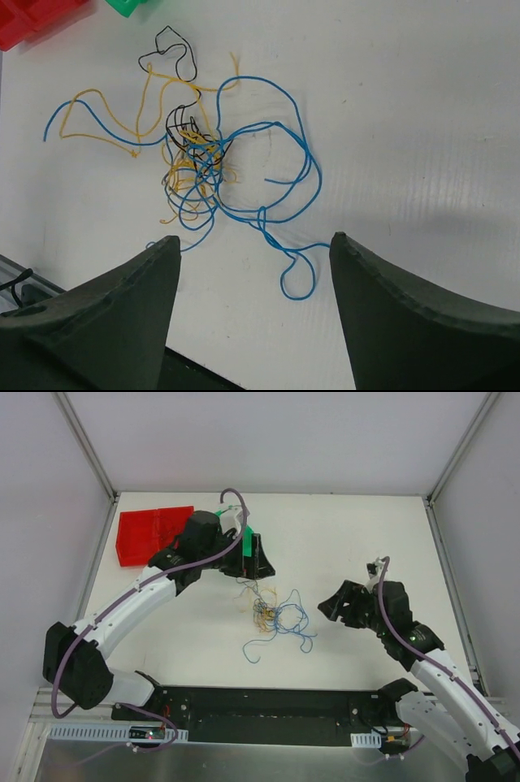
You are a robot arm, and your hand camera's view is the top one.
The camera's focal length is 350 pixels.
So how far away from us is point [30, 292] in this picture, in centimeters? About 55.7 centimeters.
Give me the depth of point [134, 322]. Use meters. About 0.091 meters.
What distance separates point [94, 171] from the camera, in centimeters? About 46.2 centimeters.
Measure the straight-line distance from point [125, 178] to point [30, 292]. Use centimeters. About 30.6 centimeters.
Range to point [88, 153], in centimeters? About 47.1 centimeters.
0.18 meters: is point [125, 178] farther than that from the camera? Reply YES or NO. YES.
